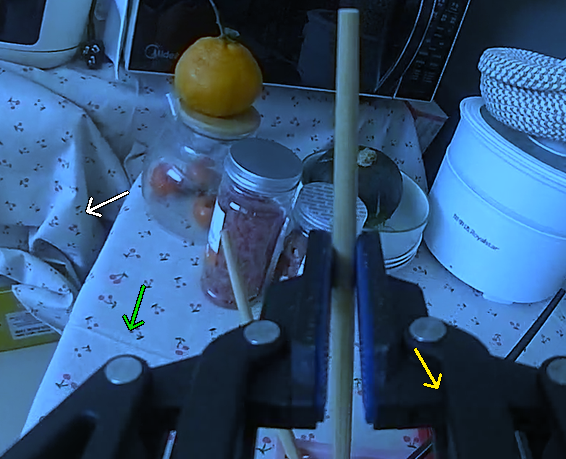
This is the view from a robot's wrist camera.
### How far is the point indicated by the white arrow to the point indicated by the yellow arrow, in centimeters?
roughly 52.0 cm

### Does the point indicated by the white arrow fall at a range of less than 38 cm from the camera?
nope

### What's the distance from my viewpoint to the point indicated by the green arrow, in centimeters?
roughly 34.8 cm

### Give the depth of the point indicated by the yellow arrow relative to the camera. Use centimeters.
roughly 7.3 cm

